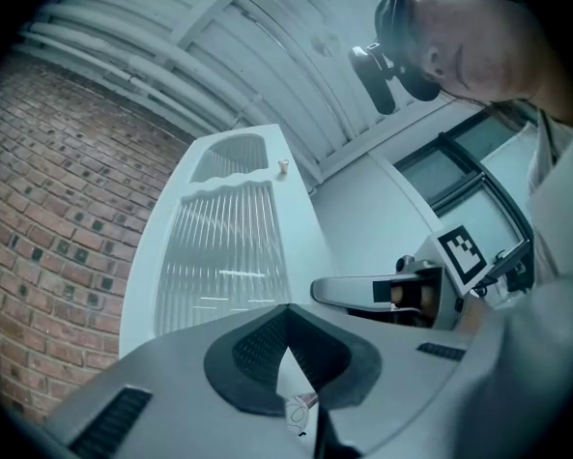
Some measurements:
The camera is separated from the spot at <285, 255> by 165 millimetres.
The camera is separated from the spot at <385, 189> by 1187 millimetres.
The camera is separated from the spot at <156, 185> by 527 millimetres.
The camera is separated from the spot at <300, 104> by 1135 millimetres.
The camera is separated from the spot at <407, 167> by 1398 millimetres.
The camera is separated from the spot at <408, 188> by 1041 millimetres.
